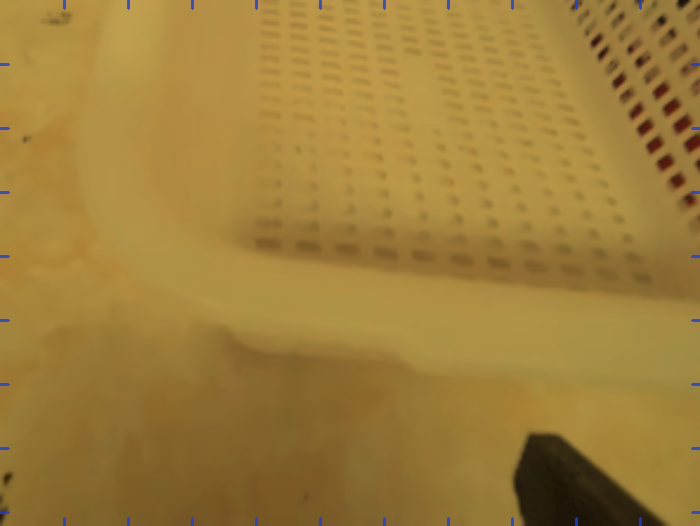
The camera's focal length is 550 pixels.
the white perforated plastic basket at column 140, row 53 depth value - 11.5 cm
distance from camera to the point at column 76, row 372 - 17.7 cm
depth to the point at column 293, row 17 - 28.7 cm
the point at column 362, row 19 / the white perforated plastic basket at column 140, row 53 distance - 21.2 cm
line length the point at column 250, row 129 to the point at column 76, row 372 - 12.1 cm
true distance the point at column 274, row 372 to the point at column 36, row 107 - 15.4 cm
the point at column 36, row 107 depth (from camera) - 22.2 cm
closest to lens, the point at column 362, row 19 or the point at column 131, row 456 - the point at column 131, row 456
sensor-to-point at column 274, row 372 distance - 19.7 cm
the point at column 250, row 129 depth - 24.1 cm
